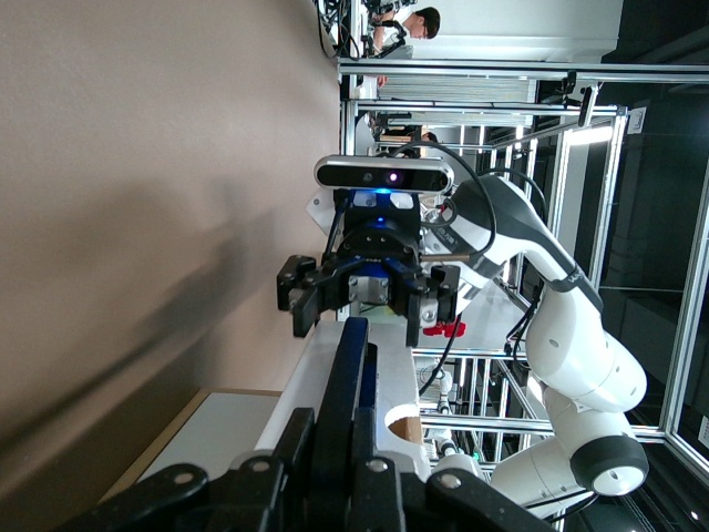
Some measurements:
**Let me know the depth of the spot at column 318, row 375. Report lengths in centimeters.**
23.5cm

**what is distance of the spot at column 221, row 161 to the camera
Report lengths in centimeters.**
44.1cm

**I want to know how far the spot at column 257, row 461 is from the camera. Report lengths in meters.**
0.119m

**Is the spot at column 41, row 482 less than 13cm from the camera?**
no

